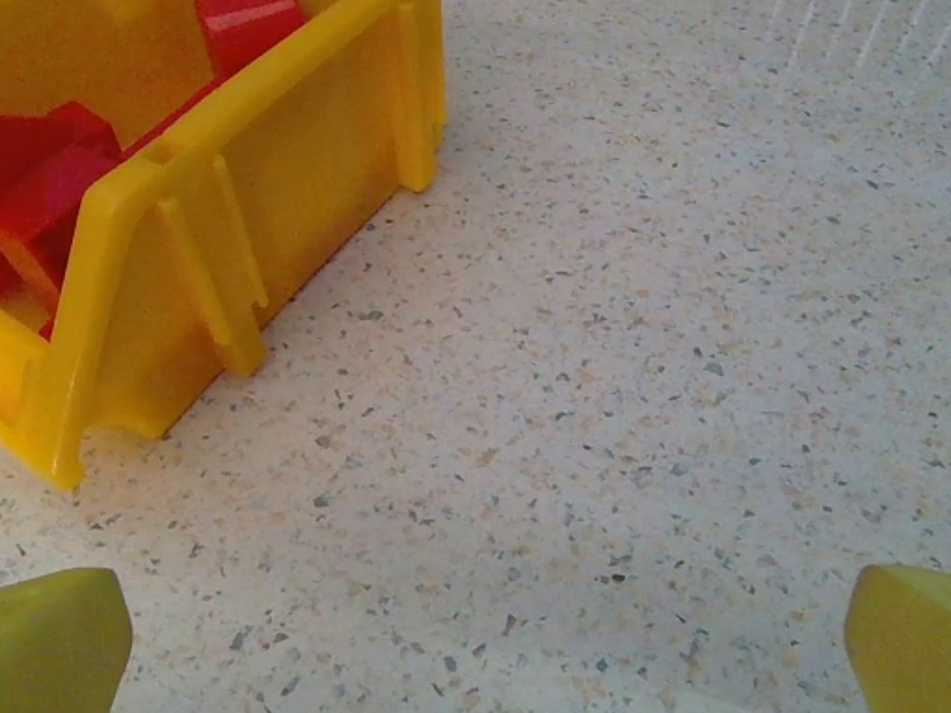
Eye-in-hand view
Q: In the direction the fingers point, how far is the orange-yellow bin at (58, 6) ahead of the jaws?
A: I'd say 17.7 centimeters.
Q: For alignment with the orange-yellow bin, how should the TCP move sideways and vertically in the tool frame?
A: That's 13.1 centimeters left and 6.5 centimeters up.
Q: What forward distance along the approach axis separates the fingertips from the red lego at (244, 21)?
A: 19.5 centimeters forward.
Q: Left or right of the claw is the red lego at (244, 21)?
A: From what I can see, left.
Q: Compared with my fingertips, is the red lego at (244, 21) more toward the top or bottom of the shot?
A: The red lego at (244, 21) is closer to the top edge than the fingertips.
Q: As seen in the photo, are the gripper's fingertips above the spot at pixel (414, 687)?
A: Yes.
